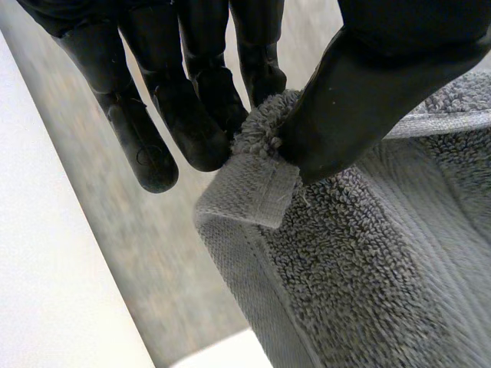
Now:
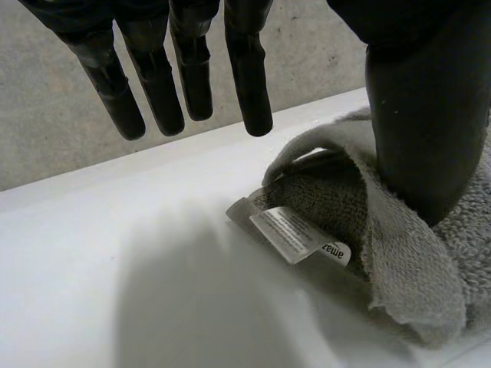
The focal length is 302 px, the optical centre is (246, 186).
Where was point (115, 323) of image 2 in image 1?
out of view
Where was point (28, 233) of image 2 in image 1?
out of view
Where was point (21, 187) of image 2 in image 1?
[215, 346]
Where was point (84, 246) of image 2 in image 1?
out of view
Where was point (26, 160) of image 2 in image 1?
[217, 323]
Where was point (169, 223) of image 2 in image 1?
out of view
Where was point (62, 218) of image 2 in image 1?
out of view
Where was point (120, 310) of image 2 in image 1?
out of view
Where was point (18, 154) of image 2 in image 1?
[212, 318]
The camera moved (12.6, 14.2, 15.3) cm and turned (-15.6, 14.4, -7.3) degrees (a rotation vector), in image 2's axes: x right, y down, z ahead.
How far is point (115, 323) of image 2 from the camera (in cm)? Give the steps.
Same point in image 1: out of view, so can't triangulate
Depth ~ 21.6 cm
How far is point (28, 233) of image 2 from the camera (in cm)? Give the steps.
Same point in image 1: out of view, so can't triangulate
Depth ~ 35.2 cm
